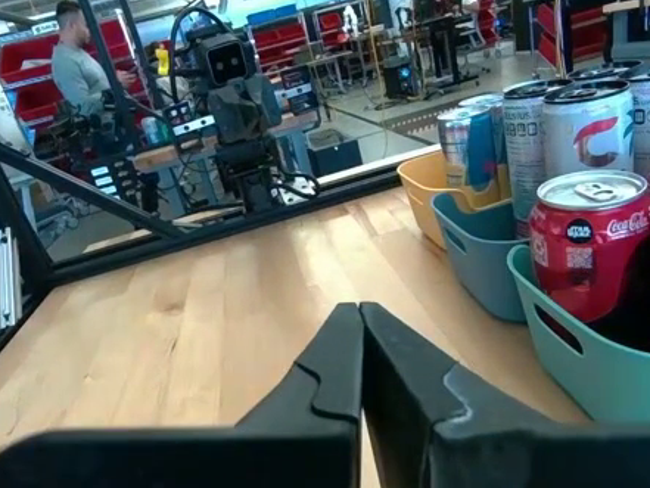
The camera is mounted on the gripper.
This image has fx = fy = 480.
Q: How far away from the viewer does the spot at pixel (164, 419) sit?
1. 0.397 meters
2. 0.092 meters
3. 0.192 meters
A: 1. 0.397 meters
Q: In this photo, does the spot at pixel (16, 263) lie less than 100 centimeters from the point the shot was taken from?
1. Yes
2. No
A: 1. Yes
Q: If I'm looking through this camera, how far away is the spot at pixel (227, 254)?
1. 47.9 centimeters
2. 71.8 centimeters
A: 2. 71.8 centimeters
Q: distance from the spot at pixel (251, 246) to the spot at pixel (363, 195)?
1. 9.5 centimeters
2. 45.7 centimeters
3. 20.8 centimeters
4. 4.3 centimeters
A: 3. 20.8 centimeters
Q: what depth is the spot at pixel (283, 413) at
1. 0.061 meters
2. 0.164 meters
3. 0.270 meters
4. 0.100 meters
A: 1. 0.061 meters
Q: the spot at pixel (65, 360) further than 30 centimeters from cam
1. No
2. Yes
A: 2. Yes
